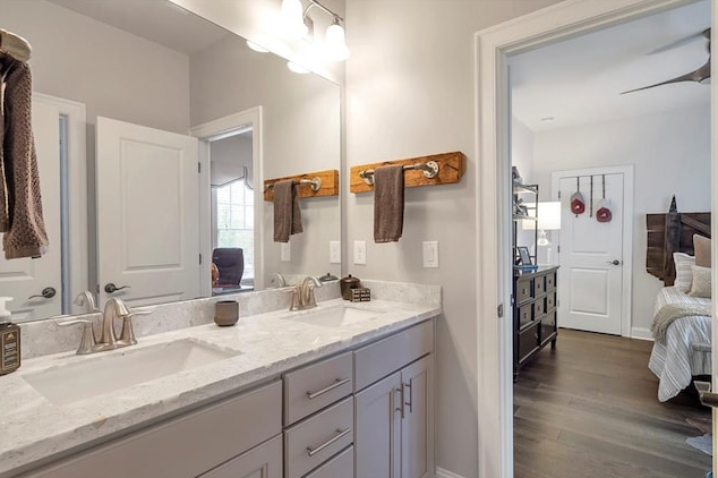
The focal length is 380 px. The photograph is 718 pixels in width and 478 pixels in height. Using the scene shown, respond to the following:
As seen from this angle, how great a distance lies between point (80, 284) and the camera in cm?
121

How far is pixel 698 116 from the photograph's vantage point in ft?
13.4

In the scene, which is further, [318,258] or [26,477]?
[318,258]

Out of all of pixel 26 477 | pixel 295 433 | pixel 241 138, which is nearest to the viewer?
pixel 26 477

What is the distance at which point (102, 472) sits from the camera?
0.74 metres

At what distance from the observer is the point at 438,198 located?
6.02 feet

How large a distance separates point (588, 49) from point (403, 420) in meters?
2.91

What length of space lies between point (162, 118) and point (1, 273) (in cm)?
71

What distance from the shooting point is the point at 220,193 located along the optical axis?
1.66m

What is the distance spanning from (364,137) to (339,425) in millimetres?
1445

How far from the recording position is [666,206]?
14.1 feet

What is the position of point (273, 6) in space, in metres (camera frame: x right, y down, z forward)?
(-0.40, -1.08, 1.76)

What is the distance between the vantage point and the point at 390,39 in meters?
1.99

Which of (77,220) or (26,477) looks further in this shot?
(77,220)

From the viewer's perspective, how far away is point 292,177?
2.02 m

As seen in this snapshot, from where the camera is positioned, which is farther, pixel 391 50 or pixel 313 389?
pixel 391 50

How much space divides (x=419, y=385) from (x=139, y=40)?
5.76 feet

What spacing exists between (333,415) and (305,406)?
151 millimetres

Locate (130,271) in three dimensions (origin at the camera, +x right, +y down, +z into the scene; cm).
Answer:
(-80, 11, 133)

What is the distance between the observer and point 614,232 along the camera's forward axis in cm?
461

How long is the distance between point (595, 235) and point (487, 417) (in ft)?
13.0

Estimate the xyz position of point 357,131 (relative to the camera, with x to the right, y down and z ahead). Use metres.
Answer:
(-0.01, -0.60, 2.12)

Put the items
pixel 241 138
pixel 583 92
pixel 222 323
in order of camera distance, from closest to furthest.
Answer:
pixel 222 323
pixel 241 138
pixel 583 92
